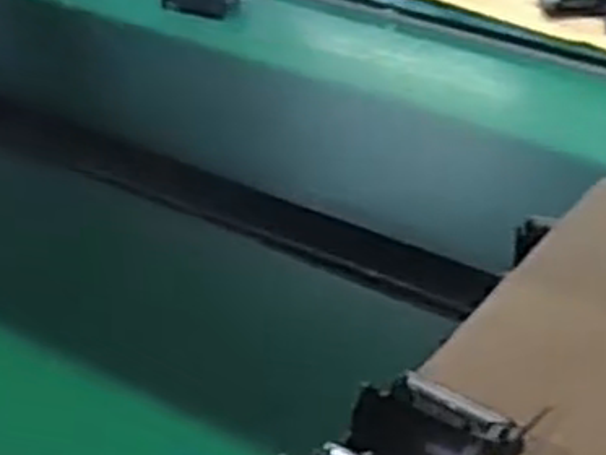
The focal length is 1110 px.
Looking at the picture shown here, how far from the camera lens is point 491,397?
1.805ft

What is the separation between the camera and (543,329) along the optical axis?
594mm

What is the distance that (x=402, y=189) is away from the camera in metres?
0.849

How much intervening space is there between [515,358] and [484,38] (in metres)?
0.462

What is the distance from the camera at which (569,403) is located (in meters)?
0.550

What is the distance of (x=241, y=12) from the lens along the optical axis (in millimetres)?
1052

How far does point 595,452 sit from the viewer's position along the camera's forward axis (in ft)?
1.699

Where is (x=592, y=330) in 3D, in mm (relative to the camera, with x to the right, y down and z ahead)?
(157, 56, 592)

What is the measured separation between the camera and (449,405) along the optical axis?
514 mm

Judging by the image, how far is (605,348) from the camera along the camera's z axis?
1.903 feet

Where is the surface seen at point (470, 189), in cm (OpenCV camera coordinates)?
(12.8, -2.9, 84.7)

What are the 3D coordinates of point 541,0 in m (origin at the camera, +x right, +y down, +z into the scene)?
(0.211, -0.199, 0.989)

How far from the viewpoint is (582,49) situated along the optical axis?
3.117ft
